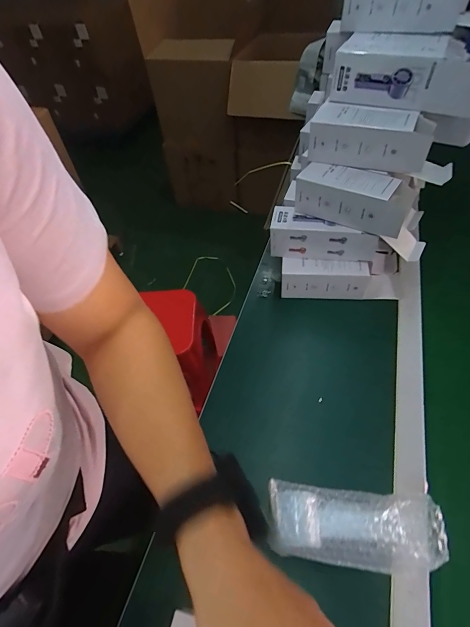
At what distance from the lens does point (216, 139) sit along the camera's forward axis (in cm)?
173.2

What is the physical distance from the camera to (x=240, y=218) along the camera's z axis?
1951 mm

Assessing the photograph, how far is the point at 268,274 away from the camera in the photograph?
700 mm

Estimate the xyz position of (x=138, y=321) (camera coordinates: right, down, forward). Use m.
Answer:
(-0.090, 0.007, 0.308)

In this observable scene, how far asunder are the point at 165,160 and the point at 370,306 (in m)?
1.810

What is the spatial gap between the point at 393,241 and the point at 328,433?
0.431 m

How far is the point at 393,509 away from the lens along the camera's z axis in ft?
1.270

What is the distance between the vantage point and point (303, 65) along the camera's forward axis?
4.260 ft

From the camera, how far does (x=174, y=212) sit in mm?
2191

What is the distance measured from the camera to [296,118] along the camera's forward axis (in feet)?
4.854

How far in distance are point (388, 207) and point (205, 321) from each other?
0.818m

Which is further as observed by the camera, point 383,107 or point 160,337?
point 383,107

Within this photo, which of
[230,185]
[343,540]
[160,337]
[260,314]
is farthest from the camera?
[230,185]

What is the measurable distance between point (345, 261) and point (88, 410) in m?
0.500

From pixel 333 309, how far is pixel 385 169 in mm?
268

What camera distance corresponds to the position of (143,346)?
0.302m

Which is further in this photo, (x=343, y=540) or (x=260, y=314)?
(x=260, y=314)

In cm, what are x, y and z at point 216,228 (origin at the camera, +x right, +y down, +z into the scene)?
(-11.3, -52.8, 206.3)

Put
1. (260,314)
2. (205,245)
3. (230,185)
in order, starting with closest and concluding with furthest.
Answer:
(260,314), (230,185), (205,245)

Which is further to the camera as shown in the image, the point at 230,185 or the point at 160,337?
the point at 230,185

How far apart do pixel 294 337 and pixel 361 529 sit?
41.4cm

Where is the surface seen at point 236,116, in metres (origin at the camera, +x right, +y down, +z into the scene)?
(0.008, -0.949, 1.590)

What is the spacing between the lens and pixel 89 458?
38.8cm
